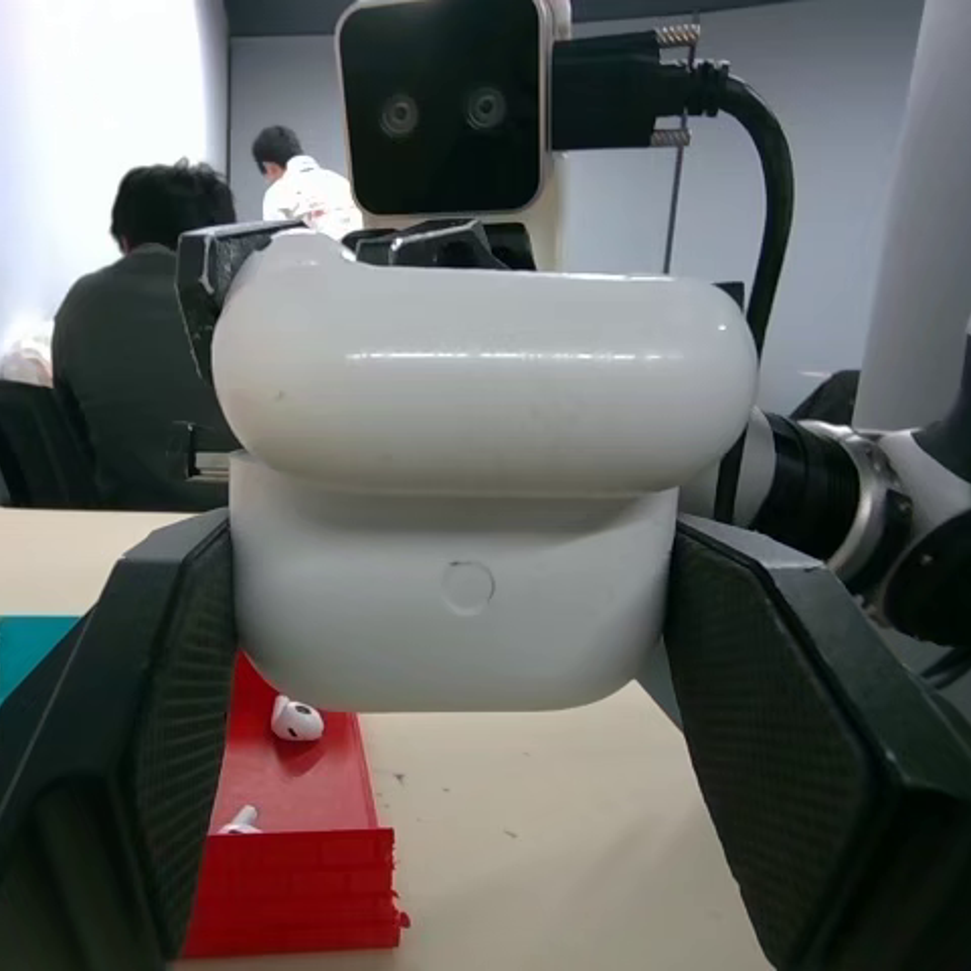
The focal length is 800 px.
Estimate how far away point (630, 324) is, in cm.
7.8
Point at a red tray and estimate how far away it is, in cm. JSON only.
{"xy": [300, 812], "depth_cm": 27.8}
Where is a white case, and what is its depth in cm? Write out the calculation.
Position in the image: (484, 504)
Endpoints: (440, 711), (496, 271)
Size in pixels = √((496 - 440)² + (711 - 271)²) = 444 px
Physical size ≈ 4.9 cm
Depth = focal length × physical size / size in pixels = 800 × 4.9 / 444 = 8.8 cm
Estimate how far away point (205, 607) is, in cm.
8.1
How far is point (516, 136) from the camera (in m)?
0.171
